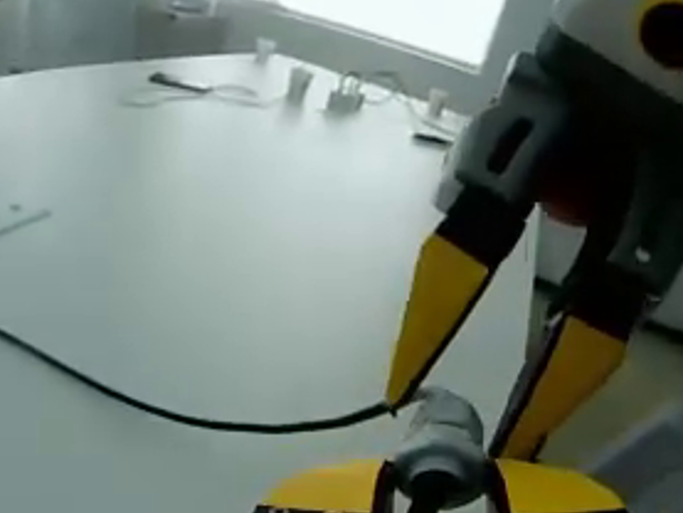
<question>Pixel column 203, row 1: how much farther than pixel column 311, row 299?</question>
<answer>2030 mm</answer>
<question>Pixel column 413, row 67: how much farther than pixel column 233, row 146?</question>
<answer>1421 mm</answer>
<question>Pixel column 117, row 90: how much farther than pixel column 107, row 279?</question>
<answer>589 mm</answer>
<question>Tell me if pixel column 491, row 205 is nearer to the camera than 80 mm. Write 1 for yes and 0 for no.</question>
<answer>0</answer>
